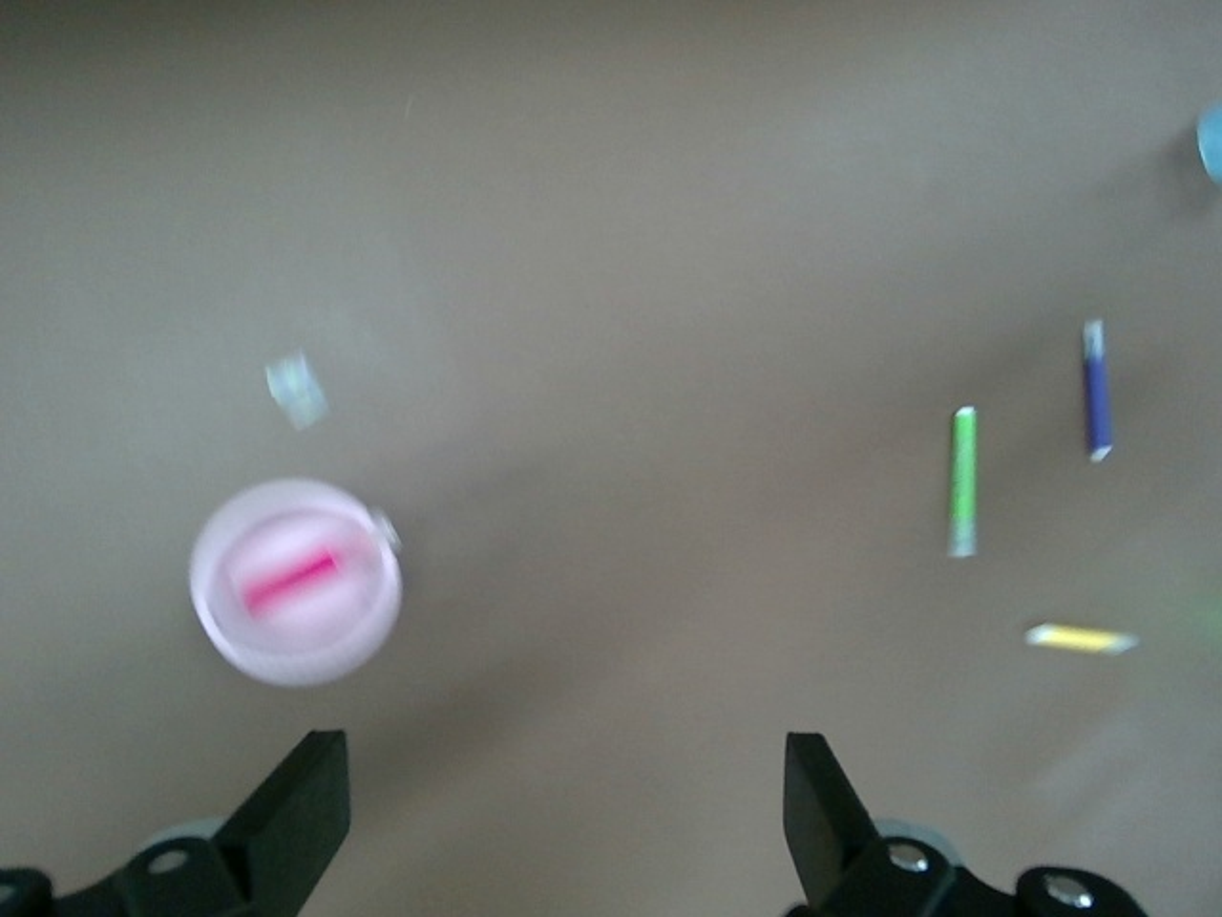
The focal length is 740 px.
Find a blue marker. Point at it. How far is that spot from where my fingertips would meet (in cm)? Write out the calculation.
Where the fingertips would meet: pixel (570, 746), depth ~ 16.4 cm
Blue marker: pixel (1093, 335), depth ~ 72.4 cm
Forward = object depth - fingertip depth = 72.4 - 16.4 = 56.0 cm
Right of the fingertips ~ 48.1 cm
Down from the fingertips ~ -19.2 cm
Total distance = sqrt(forward**2 + right**2 + down**2) = sqrt(56.0**2 + 48.1**2 + (-19.2)**2) = 76.3 cm
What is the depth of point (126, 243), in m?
0.413
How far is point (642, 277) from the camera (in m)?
0.537
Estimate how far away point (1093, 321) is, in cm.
73.1
